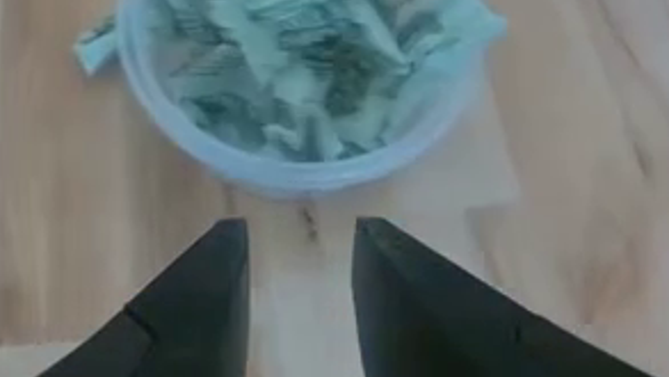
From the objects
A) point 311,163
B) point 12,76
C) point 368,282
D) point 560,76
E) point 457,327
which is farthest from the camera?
point 560,76

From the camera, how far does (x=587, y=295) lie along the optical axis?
0.825ft

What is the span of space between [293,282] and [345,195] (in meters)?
0.035

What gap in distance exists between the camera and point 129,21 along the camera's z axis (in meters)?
0.204

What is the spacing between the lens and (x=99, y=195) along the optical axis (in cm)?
23.9

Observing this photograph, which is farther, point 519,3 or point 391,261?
point 519,3

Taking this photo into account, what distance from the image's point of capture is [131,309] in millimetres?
74

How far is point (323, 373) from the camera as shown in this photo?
0.230 meters

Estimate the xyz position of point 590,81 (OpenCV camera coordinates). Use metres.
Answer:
(0.091, -0.040, 0.281)

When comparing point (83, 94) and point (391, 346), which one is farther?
point (83, 94)

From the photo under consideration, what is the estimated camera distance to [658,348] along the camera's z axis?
249mm

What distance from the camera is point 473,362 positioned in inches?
2.74

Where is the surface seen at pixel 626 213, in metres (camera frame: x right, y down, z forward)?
(0.096, 0.007, 0.264)

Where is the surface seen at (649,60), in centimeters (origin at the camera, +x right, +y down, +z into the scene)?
(11.5, -4.8, 28.8)

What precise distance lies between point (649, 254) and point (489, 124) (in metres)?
0.065

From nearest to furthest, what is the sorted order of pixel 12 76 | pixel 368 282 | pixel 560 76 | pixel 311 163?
pixel 368 282 → pixel 311 163 → pixel 12 76 → pixel 560 76

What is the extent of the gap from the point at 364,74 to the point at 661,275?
0.402 feet

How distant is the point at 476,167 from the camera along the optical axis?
10.31 inches

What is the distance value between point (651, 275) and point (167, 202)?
0.158 meters

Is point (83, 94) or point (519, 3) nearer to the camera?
point (83, 94)

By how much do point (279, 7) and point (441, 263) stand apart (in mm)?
123

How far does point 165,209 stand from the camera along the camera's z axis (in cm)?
24.0

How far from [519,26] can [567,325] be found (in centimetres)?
11.0
